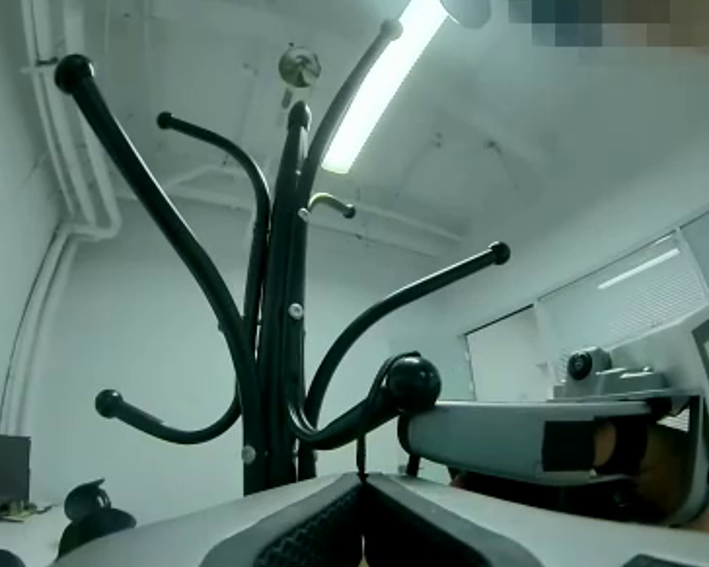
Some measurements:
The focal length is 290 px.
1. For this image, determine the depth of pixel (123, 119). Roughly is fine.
2.07 meters.
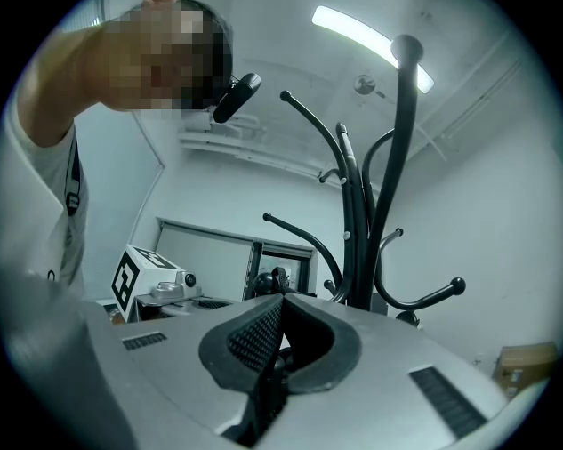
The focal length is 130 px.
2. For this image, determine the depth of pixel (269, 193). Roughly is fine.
2.04 meters.
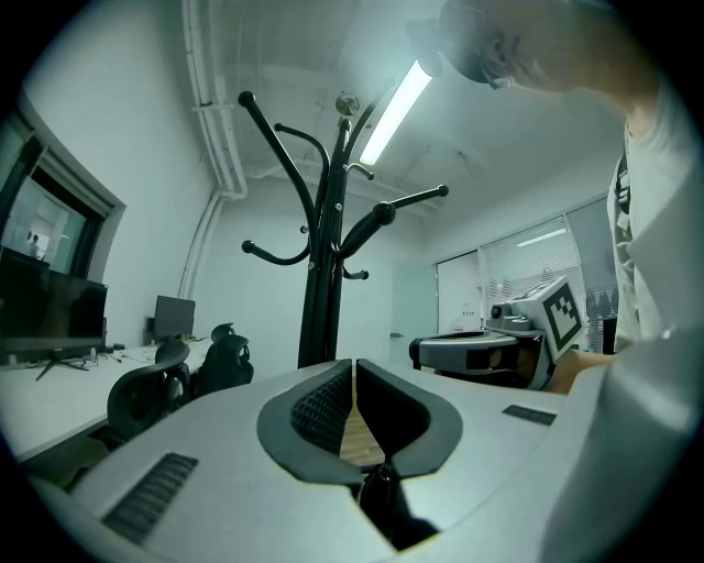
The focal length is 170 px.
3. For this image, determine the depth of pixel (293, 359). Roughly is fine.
2.25 meters.
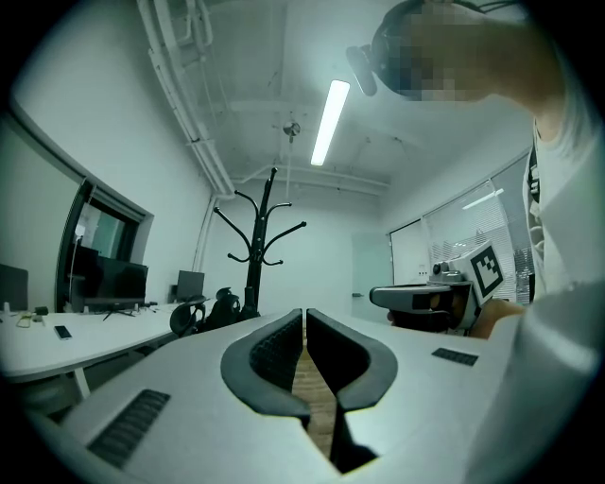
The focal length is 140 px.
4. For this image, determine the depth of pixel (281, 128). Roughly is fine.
2.13 meters.
